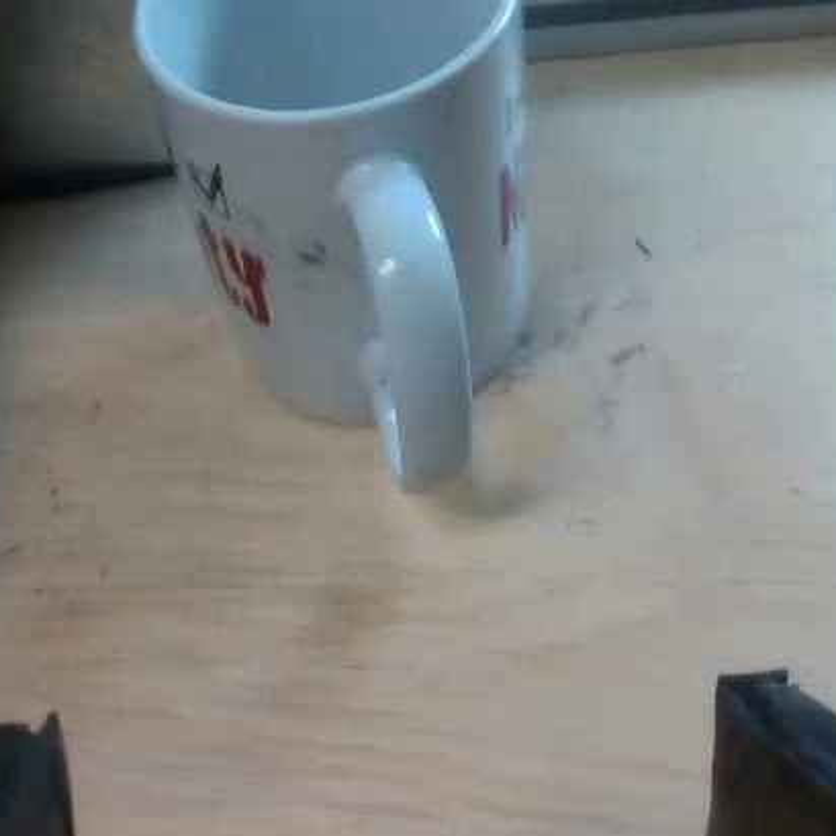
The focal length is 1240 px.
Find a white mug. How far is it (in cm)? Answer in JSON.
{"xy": [344, 131], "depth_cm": 23.6}
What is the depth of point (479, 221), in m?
0.275
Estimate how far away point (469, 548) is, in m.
0.295
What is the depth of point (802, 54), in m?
0.381
